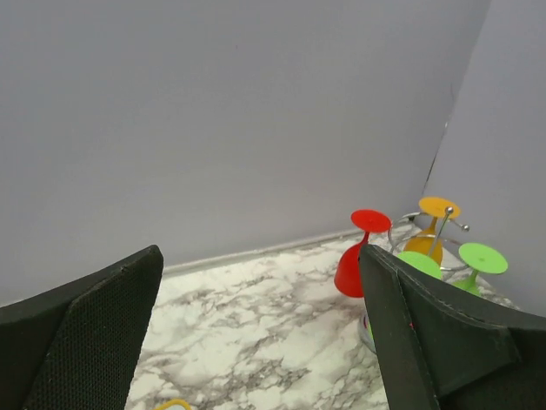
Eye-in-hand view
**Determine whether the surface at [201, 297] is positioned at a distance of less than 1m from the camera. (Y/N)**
Y

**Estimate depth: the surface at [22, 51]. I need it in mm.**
About 513mm.

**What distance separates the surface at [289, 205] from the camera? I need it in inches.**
I'd estimate 35.0in.

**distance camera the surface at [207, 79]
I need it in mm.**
Roughly 643mm from the viewpoint.

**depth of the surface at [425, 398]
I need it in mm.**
Around 85mm.

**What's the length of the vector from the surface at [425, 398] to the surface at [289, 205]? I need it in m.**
About 0.805m apart.

